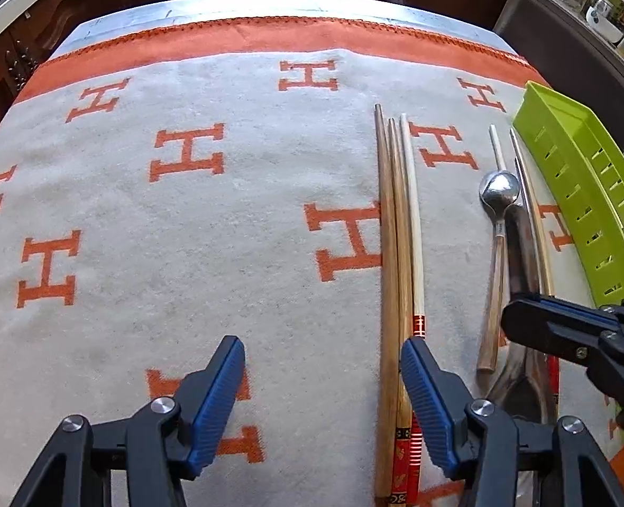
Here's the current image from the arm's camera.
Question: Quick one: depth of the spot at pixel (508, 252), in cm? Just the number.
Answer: 17.3

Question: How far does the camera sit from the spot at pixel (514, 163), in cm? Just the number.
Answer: 22.1

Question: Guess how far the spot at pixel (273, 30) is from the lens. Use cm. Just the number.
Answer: 26.7

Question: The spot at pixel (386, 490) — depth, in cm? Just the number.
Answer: 11.1

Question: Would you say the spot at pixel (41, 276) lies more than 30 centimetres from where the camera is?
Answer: no

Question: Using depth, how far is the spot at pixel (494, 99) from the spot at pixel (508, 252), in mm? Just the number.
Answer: 193

